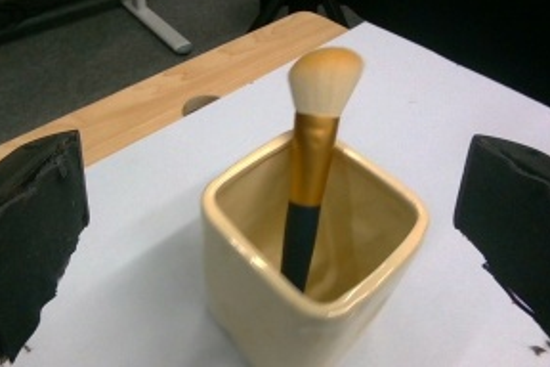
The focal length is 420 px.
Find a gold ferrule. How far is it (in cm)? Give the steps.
Position in the image: (316, 129)
Edge pixels: (302, 205), (317, 116)
Apparent size = √((317 − 302)² + (205 − 116)²) = 90 px
Physical size ≈ 4.4 cm
Depth = focal length × physical size ÷ apparent size = 420 × 4.4 ÷ 90 = 20.5 cm
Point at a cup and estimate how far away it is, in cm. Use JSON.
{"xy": [291, 327], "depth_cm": 16.5}
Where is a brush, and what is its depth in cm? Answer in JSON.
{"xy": [323, 75], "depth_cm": 19.1}
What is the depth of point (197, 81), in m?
0.467
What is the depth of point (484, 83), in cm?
44.0
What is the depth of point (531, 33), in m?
0.849
